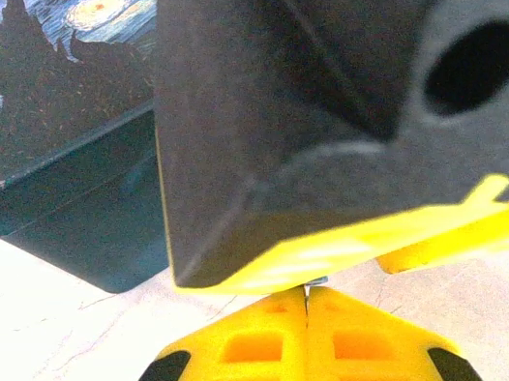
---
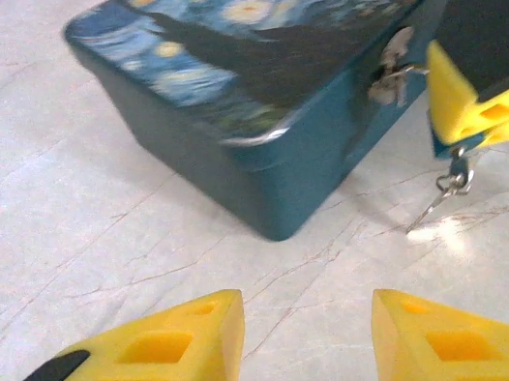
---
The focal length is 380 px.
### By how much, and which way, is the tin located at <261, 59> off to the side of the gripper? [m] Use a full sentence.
The lateral move that lines the hand up with the tin located at <261, 59> is 0.017 m left.

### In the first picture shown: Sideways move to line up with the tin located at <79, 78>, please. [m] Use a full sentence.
The lateral offset of the tin located at <79, 78> from the gripper fingertips is 0.065 m left.

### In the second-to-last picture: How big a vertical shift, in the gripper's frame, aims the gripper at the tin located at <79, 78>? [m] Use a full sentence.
Aligning the fingers with the tin located at <79, 78>, as seen in the wrist camera, takes a vertical move of 0.048 m up.

